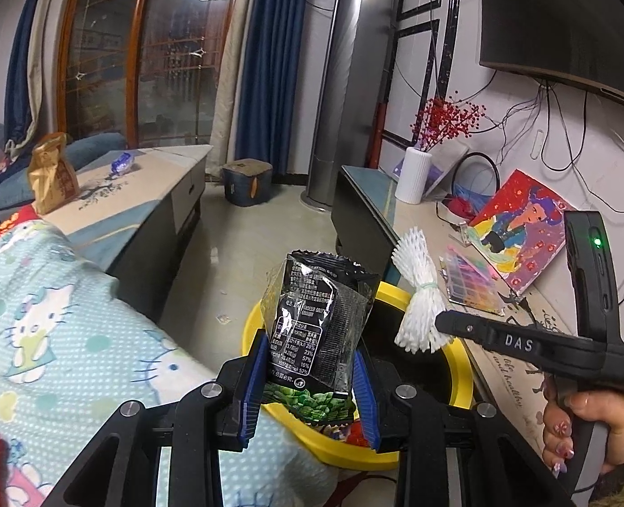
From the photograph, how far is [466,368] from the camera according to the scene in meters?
0.271

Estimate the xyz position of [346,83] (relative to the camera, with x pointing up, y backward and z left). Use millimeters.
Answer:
(1004, -1392, -204)

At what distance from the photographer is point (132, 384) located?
0.153 m

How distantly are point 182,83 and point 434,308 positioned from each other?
7.896 feet

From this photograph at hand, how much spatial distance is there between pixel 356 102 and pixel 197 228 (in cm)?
119.8

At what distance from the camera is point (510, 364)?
373mm

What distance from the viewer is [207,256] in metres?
1.243

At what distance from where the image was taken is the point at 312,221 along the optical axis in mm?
1668

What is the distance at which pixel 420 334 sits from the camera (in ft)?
0.703

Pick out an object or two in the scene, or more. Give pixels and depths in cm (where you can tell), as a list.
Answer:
- patterned quilt (64, 317)
- yellow-rimmed bin (461, 362): 28.1 cm
- black snack packet (318, 321): 10.3 cm

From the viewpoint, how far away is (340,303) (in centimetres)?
10.6

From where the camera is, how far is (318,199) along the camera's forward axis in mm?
1825

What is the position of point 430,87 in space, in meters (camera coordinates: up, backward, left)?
(0.842, -1.112, -0.592)

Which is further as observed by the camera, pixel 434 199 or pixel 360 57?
pixel 360 57

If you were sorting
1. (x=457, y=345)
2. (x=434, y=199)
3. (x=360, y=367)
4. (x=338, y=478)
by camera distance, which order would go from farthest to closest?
(x=434, y=199) > (x=457, y=345) > (x=338, y=478) > (x=360, y=367)

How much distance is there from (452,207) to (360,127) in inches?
39.72

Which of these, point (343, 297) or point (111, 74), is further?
point (111, 74)

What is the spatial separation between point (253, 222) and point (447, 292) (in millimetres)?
1257
